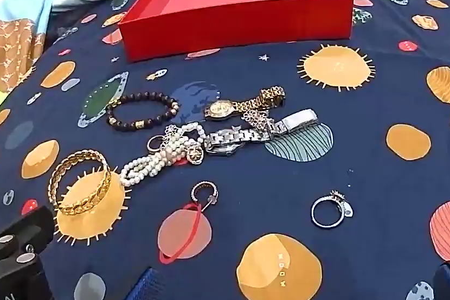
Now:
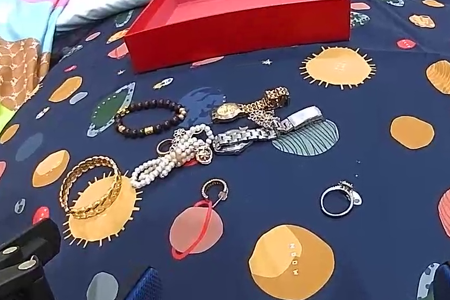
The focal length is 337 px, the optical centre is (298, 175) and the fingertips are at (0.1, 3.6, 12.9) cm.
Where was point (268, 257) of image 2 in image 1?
[256, 266]
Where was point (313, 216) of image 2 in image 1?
[302, 226]
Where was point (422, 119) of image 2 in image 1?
[419, 128]
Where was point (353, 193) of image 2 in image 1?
[344, 204]
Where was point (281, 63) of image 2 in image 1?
[278, 60]
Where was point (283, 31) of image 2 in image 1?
[283, 25]
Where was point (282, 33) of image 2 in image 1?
[281, 27]
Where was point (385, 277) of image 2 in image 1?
[372, 293]
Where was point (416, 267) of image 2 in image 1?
[404, 285]
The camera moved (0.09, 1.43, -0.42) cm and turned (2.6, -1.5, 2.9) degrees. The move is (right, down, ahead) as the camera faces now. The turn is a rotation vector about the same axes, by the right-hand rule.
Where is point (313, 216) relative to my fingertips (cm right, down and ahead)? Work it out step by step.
In image 1: (302, 226)
Lens distortion: small
Corrected for the turn = (302, 226) rotated by (-2.6, 1.5, -2.9) degrees = (314, 241)
Parallax in y = 241 - 216 = 25 px
Pixels from centre = 241 - 175 = 66 px
Depth = (focal length * move down - pixels from centre * move ahead) / parallax = (337 * 1.43 - 66 * (-0.42)) / 25 = (481.91 - (-27.72)) / 25 = 509.63 / 25 = 20.4 cm
Right of the camera = (x - centre x) * depth / focal length = (313 - 298) * 20.4 / 337 = 0.9 cm
Down from the camera = (y - centre y) * depth / focal length = (216 - 175) * 20.4 / 337 = 2.5 cm
From the fingertips = (right, down, depth) - fingertips = (0.9, 2.5, 20.4) - (0.1, 3.6, 12.9) = (0.8, -1.1, 7.5) cm
Between the fingers? no
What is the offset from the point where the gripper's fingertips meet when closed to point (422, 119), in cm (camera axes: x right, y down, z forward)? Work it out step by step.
In image 1: (419, 128)
Lens distortion: small
Corrected for the turn = (419, 128) rotated by (-2.6, 1.5, -2.9) degrees = (426, 137)
Parallax in y = 137 - 119 = 18 px
Pixels from centre = 137 - 175 = -38 px
Depth = (focal length * move down - pixels from centre * move ahead) / parallax = (337 * 1.43 - (-38) * (-0.42)) / 18 = (481.91 - 15.96) / 18 = 465.95 / 18 = 25.9 cm
Right of the camera ~ 10.1 cm
Down from the camera ~ -4.6 cm
From the fingertips = (right, down, depth) - fingertips = (10.1, -4.6, 25.9) - (0.1, 3.6, 12.9) = (10.0, -8.2, 13.0) cm
Between the fingers? no
